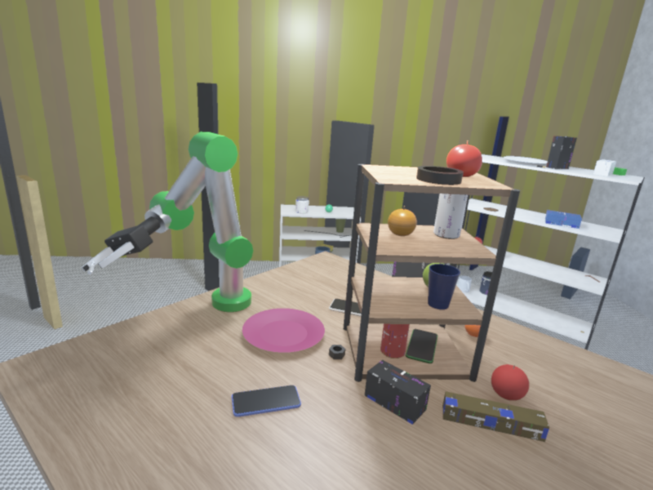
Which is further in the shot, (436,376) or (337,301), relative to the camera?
(337,301)

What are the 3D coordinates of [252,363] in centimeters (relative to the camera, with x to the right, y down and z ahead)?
(-18.5, 29.8, 103.7)

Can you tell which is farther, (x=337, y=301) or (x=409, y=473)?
(x=337, y=301)

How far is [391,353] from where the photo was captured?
106.1cm

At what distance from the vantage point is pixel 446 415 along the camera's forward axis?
891 mm

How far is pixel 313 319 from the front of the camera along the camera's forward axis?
1.228 m

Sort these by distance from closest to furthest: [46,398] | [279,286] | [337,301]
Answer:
[46,398] < [337,301] < [279,286]

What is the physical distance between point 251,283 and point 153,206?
431 millimetres

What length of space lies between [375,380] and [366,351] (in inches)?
6.87

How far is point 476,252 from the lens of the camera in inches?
37.36

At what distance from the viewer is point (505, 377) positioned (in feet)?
3.102

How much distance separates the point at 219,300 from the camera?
4.143 feet

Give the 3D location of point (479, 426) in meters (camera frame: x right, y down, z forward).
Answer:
(0.326, 0.387, 0.881)

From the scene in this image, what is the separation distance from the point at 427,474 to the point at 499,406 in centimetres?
23.9

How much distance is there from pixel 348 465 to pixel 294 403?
0.600ft

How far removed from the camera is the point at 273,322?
121.8cm

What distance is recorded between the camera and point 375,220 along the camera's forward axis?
0.858 m
